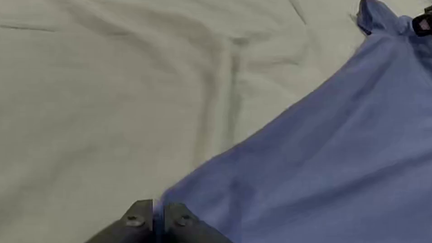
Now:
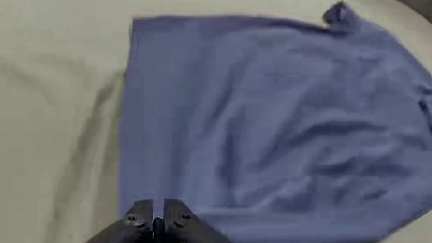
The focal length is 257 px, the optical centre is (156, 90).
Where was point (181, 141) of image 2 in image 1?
[333, 137]
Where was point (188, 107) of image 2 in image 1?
[328, 96]
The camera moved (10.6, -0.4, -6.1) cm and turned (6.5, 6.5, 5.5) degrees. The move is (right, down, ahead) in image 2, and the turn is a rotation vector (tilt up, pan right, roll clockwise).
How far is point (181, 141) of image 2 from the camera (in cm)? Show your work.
In image 1: (333, 137)
Lens distortion: too large to triangulate
Depth ~ 25.3 cm
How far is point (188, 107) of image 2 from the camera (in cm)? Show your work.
In image 1: (328, 96)
Lens distortion: too large to triangulate
Depth ~ 29.2 cm
